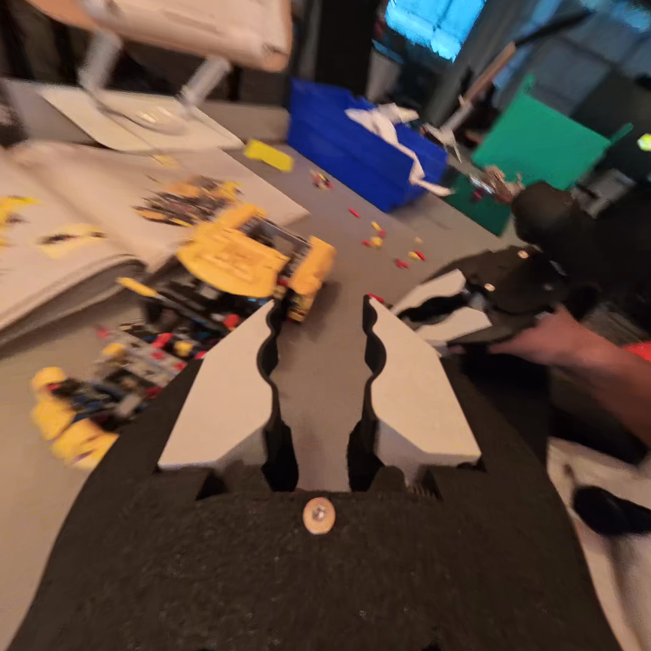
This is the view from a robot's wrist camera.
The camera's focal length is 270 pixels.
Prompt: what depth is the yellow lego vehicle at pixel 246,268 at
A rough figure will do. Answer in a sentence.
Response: The yellow lego vehicle at pixel 246,268 sits about 20 cm away.

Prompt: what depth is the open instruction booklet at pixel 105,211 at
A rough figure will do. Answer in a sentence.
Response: The open instruction booklet at pixel 105,211 sits about 25 cm away.

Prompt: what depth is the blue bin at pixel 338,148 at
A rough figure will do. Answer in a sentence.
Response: The blue bin at pixel 338,148 sits about 51 cm away.

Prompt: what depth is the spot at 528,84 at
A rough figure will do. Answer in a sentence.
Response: The spot at 528,84 sits about 109 cm away.

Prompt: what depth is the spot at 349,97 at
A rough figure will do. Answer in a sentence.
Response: The spot at 349,97 sits about 63 cm away.

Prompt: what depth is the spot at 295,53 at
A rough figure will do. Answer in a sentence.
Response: The spot at 295,53 sits about 65 cm away.

